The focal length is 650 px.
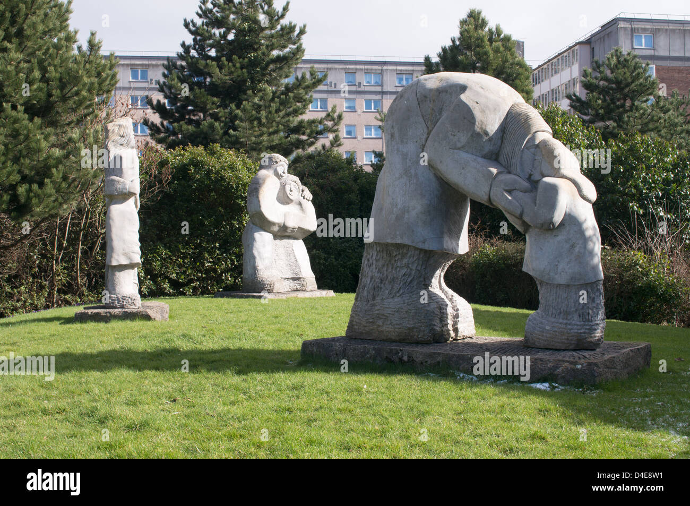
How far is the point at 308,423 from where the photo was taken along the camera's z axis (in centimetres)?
433

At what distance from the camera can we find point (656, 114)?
23.3 meters

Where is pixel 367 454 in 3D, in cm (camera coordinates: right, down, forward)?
(13, 116, 372)

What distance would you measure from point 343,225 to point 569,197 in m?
13.7

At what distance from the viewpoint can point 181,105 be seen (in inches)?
913

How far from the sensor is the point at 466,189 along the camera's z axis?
5.67 m

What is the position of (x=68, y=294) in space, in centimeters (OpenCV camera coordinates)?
(-636, 95, 1483)

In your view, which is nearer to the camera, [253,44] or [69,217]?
[69,217]

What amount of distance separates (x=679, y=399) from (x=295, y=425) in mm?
2941

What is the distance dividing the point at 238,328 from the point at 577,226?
4678mm

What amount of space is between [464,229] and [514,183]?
942 mm

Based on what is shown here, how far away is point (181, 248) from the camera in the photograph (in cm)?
1570

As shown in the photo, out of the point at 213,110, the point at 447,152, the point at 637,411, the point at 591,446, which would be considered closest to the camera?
the point at 591,446

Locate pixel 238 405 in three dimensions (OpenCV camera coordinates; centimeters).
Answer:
(-78, 112, 474)

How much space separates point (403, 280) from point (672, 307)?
8.00 m

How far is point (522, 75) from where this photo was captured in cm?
2384

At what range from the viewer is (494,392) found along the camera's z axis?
4.96 metres

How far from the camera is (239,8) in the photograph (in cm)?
2364

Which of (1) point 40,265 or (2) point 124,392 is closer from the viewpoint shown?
(2) point 124,392

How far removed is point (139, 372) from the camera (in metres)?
5.93

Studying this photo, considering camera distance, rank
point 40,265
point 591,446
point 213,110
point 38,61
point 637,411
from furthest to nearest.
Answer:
point 213,110, point 40,265, point 38,61, point 637,411, point 591,446

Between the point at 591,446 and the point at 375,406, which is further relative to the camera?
the point at 375,406
